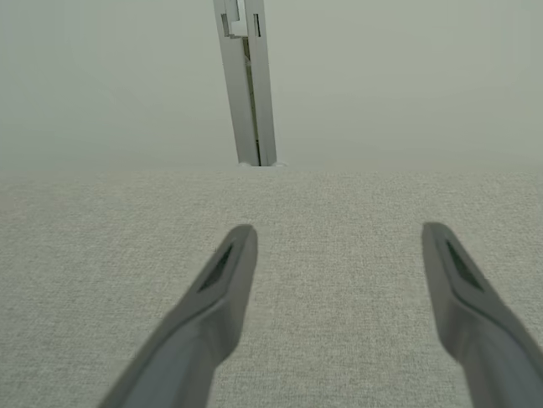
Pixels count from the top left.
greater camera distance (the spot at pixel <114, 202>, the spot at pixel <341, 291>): The spot at pixel <114, 202>.
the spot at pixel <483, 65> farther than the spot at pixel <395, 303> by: 39 cm.
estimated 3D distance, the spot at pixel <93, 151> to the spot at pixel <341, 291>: 72 cm.
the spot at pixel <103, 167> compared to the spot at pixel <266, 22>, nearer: The spot at pixel <266, 22>.
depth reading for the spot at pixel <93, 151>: 86 cm.
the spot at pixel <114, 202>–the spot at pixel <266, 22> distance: 42 cm.
